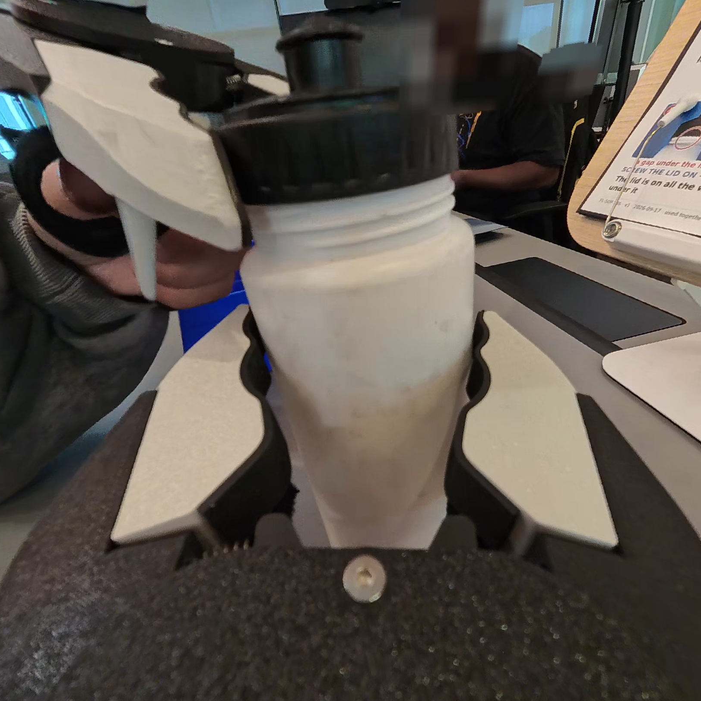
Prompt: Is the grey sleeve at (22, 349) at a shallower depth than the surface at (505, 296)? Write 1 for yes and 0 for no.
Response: 1

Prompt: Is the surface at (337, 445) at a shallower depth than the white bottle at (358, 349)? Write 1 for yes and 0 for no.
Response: 0

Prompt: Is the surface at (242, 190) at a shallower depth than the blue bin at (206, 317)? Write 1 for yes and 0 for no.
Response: 1

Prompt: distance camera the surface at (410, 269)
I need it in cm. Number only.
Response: 8.0

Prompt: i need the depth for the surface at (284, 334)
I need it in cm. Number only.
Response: 9.5

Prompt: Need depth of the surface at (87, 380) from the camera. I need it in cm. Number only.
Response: 24.6

